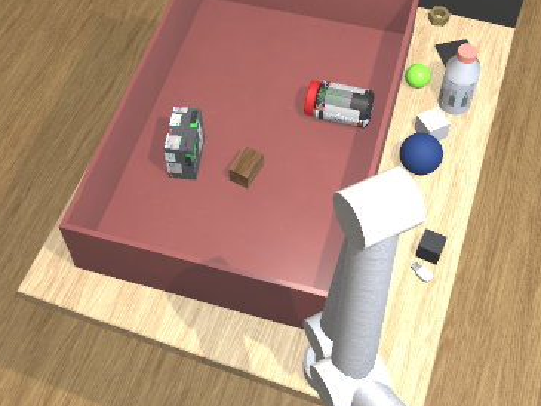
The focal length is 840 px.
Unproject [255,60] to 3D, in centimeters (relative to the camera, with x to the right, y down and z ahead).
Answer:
(-2.6, -25.4, 146.5)

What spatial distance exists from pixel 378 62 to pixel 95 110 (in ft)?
3.663

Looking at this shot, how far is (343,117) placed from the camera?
1.350m

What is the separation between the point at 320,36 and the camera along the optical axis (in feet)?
4.901

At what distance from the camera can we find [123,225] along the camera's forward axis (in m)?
1.289

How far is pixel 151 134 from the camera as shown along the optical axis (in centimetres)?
138.1

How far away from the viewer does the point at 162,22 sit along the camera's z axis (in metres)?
1.356

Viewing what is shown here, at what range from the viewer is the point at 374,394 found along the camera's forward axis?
0.807 m

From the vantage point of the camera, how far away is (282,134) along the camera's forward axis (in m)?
1.379

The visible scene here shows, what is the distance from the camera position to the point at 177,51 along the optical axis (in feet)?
4.805

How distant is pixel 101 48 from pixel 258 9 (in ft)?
3.476

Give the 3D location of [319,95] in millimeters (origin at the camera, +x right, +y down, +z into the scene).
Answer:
(79, -174, 1346)

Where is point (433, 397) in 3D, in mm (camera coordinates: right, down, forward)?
(356, 424, 1911)

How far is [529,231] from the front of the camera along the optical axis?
212.9 centimetres
